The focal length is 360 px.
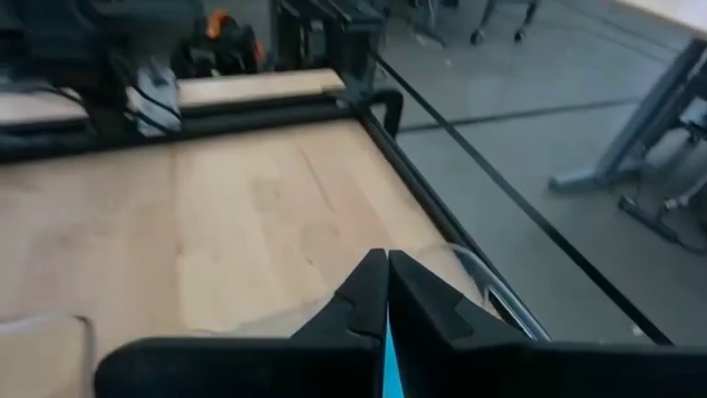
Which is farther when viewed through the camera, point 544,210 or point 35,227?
point 544,210

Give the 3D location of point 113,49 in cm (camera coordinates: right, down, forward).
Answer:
(-28.6, -17.8, 42.9)

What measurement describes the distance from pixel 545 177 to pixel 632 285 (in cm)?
66.0

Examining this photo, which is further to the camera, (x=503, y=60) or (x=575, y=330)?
(x=503, y=60)

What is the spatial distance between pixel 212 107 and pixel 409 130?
5.420ft

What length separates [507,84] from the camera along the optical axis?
8.751ft

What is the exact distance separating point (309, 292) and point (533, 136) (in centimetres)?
218.1

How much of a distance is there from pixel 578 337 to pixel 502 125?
54.05 inches

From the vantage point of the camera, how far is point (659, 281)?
1455mm

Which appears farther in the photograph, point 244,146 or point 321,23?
point 321,23

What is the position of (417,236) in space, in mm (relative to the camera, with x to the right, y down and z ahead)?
(78, 46, 436)

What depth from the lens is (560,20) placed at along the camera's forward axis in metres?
3.889

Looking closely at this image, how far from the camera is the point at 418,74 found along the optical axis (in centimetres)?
264.5

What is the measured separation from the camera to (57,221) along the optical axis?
0.398m

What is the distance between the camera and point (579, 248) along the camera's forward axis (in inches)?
60.86

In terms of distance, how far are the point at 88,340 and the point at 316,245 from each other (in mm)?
224

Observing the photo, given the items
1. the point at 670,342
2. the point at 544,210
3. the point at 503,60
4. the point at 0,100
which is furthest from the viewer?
the point at 503,60

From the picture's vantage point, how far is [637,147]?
6.176ft

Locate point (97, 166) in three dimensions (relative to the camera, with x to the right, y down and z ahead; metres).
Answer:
(-0.331, -0.042, 0.467)

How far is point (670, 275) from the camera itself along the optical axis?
58.27 inches

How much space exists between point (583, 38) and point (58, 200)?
4.429 m

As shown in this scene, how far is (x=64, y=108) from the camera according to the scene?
53.3 centimetres

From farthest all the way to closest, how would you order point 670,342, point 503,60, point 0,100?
point 503,60 > point 670,342 > point 0,100
